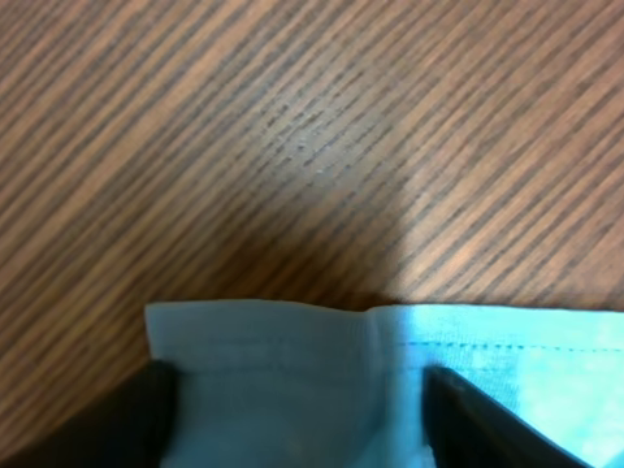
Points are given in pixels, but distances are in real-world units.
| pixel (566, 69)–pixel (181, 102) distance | 90 mm |
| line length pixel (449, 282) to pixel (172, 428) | 72 mm |
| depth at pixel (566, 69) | 99 mm |
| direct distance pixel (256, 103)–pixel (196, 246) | 36 mm |
